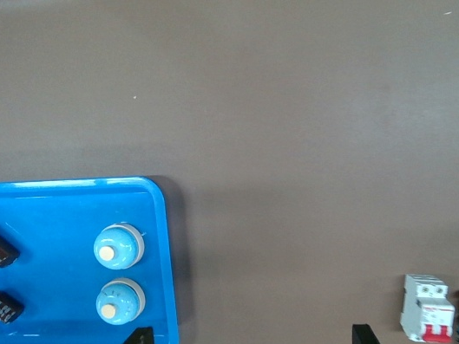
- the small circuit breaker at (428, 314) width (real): 2.4 in
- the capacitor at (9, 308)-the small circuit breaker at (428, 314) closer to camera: the small circuit breaker
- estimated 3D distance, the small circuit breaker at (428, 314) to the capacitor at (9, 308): 22.7 in
